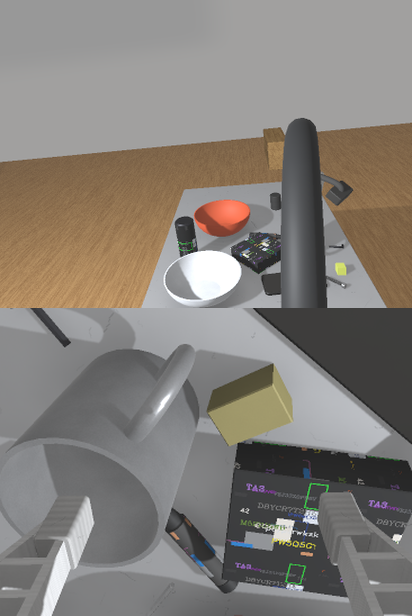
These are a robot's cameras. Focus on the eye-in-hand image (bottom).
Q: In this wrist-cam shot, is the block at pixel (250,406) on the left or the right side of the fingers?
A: right
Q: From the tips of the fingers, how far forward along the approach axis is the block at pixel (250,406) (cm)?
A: roughly 10.4 cm
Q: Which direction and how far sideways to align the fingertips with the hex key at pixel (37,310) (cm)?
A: left: 10.1 cm
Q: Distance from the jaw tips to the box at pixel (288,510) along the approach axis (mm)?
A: roughly 102 mm
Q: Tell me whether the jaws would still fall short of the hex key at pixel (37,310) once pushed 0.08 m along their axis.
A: yes
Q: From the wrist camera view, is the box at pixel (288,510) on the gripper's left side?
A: no
